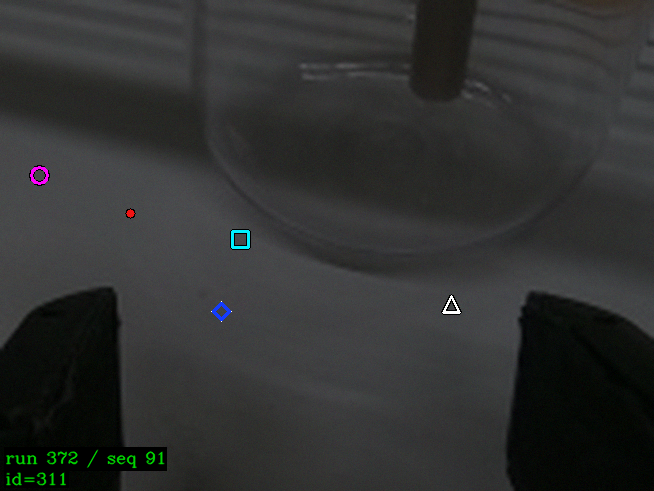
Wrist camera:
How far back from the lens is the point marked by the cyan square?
146 mm.

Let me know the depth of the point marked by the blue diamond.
136 mm.

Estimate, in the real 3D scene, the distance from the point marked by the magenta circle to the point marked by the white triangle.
81 mm.

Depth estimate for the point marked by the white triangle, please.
138 mm.

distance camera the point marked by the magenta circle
155 mm.

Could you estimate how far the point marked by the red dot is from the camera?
149 mm.

